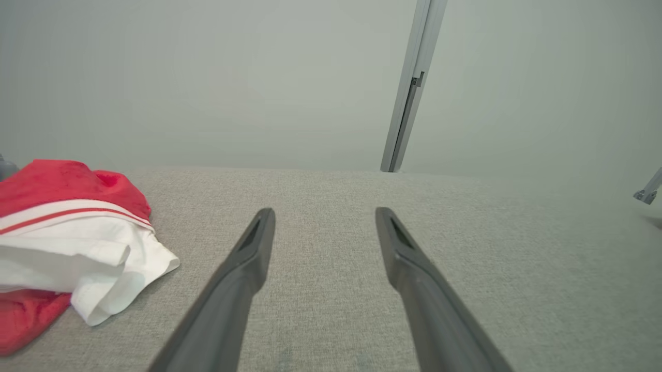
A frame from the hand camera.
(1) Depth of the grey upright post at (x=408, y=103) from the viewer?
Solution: Approximately 64.7 cm
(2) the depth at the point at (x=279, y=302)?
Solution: Approximately 18.4 cm
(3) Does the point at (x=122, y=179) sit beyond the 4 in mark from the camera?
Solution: Yes
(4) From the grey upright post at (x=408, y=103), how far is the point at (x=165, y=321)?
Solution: Approximately 64.2 cm
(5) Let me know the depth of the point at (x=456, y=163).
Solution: Approximately 75.1 cm
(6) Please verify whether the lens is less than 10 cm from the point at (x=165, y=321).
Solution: No
